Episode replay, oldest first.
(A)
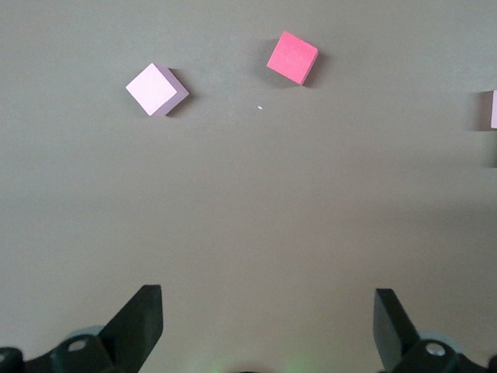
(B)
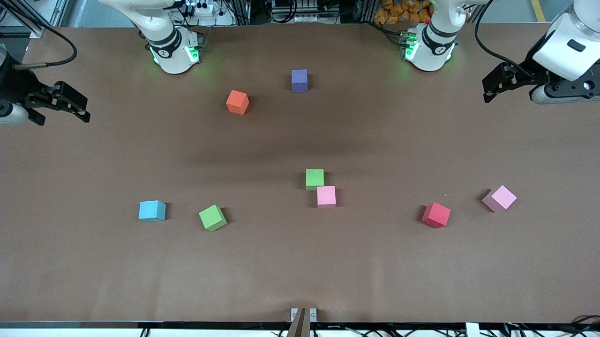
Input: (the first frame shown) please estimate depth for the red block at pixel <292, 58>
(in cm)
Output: 55.4 cm.
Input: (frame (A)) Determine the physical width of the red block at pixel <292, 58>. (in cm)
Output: 6.3 cm.
